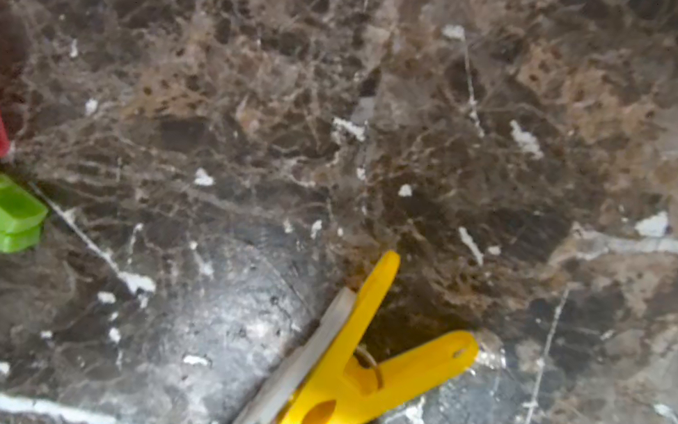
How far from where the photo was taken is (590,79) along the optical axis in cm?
10.7

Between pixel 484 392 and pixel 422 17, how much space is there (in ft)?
0.297

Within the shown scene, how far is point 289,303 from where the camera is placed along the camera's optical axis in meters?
0.126

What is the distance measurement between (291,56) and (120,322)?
84 millimetres

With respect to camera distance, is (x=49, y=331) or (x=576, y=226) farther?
(x=49, y=331)

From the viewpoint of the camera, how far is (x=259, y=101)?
11.5 centimetres

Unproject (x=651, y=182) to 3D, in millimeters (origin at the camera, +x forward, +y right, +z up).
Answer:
(111, 73, 7)

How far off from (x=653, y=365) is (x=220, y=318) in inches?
4.43

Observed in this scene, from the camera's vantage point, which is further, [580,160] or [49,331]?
[49,331]

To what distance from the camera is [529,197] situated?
0.374ft

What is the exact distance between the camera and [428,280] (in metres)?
0.121

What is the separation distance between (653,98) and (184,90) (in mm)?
111

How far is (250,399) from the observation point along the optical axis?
0.440ft

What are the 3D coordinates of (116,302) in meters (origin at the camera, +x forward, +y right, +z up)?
(0.131, -0.062, -0.023)

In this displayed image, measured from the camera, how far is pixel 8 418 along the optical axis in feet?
0.471

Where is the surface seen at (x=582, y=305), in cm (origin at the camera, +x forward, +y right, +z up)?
(11.9, 6.1, -2.2)

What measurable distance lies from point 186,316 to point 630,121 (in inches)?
4.74

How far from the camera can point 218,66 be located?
114 mm

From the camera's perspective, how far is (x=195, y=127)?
11.8 cm

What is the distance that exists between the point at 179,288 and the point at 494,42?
3.91 inches

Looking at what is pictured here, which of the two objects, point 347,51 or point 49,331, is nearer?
point 347,51
